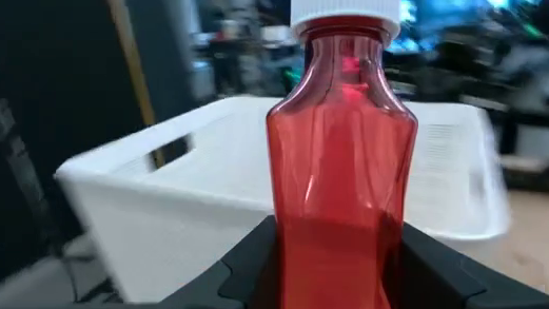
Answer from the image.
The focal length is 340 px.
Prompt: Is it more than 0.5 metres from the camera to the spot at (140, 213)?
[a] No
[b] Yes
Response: a

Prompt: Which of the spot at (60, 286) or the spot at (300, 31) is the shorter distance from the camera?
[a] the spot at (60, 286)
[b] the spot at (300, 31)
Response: b

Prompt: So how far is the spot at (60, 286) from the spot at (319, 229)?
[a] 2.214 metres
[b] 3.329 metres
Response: a

